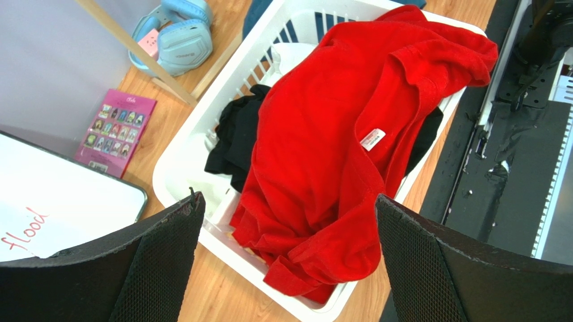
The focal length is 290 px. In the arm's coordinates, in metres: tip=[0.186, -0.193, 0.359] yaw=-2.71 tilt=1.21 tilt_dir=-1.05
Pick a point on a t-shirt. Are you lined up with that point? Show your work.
T-shirt: at (336, 134)
Spot straight below the gripper: (322, 228)
Gap right in the image ≈ 0.014 m
Gap up in the image ≈ 0.107 m
Image right, in the arm's axes = (cos(yaw), sin(yaw)) = (cos(-2.71), sin(-2.71)) = (-0.908, -0.418)
Image up, in the arm's axes = (-sin(yaw), cos(yaw)) = (0.418, -0.908)
Move = gap right * image right + gap up * image up = 0.014 * (-0.908, -0.418) + 0.107 * (0.418, -0.908) = (0.032, -0.103) m
Target = tip + move = (0.186, -0.193) + (0.032, -0.103) = (0.218, -0.296) m
Length of the move = sqrt(0.032^2 + (-0.103)^2) = 0.108 m
Lined up (within 0.02 m)? 0.108 >= 0.02, so no
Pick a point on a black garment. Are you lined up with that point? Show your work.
Black garment: at (236, 134)
Spot straight below the gripper: (322, 228)
Gap right in the image ≈ -0.136 m
Gap up in the image ≈ 0.147 m
Image right, in the arm's axes = (cos(yaw), sin(yaw)) = (cos(-2.71), sin(-2.71)) = (-0.908, -0.418)
Image up, in the arm's axes = (-sin(yaw), cos(yaw)) = (0.418, -0.908)
Move = gap right * image right + gap up * image up = -0.136 * (-0.908, -0.418) + 0.147 * (0.418, -0.908) = (0.185, -0.077) m
Target = tip + move = (0.186, -0.193) + (0.185, -0.077) = (0.371, -0.270) m
Length of the move = sqrt(0.185^2 + (-0.077)^2) = 0.200 m
Lined up (within 0.02 m)? 0.200 >= 0.02, so no
